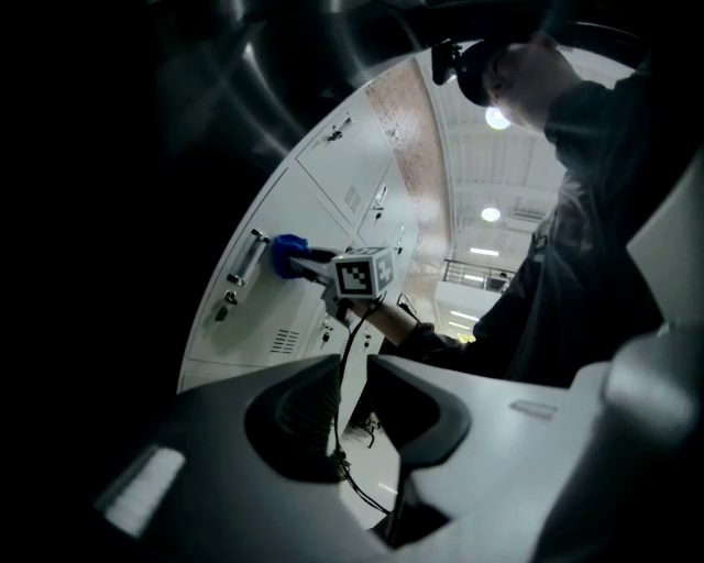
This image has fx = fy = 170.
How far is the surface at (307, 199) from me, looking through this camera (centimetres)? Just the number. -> 35.3
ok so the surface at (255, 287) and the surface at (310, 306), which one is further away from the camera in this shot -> surface at (310, 306)
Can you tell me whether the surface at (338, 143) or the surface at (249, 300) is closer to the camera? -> surface at (249, 300)
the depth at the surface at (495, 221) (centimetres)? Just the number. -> 394.1
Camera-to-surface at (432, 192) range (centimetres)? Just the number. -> 271.3
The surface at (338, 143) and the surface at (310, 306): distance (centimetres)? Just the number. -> 45.2
